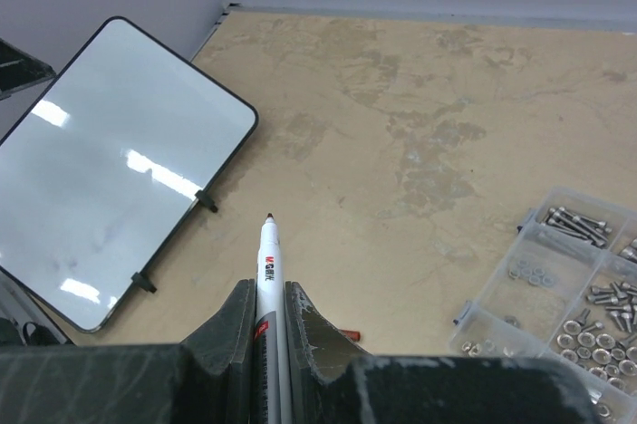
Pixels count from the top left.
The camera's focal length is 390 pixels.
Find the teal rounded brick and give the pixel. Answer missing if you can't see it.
missing

Do you know how wide the whiteboard located at (94,173) is? In cm, please. A rough figure will do. Answer missing if you can't see it.
29cm.

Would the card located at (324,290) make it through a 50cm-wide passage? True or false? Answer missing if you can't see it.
missing

